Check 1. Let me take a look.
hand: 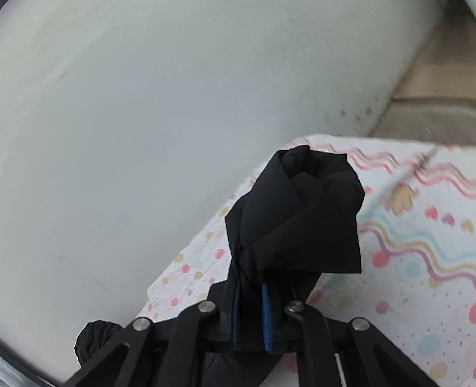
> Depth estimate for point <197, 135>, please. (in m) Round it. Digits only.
0.54
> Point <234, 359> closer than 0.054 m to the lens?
no
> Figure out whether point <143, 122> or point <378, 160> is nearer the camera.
point <378, 160>
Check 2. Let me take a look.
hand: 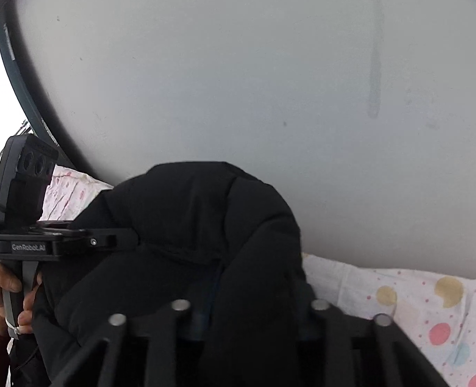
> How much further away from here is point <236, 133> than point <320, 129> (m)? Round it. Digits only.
0.05
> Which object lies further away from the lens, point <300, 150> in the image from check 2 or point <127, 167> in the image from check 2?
point <127, 167> in the image from check 2
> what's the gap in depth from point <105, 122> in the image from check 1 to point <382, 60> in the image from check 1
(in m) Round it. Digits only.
0.23
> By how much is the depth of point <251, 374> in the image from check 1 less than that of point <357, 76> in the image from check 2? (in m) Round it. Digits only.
0.03
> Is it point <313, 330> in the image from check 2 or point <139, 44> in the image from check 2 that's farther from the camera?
point <139, 44> in the image from check 2
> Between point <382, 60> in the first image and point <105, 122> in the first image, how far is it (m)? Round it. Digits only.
1.11
